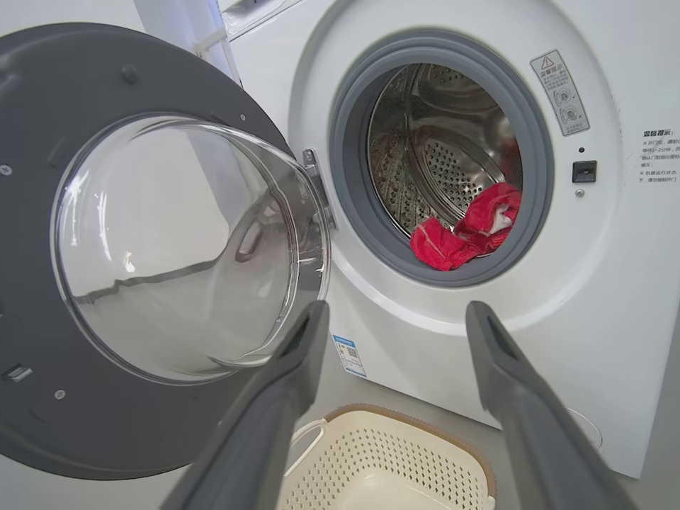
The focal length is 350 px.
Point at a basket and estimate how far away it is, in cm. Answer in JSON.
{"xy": [382, 461], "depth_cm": 54.2}
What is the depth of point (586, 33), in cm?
27.6
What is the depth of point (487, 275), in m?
0.47
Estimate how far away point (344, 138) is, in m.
0.50
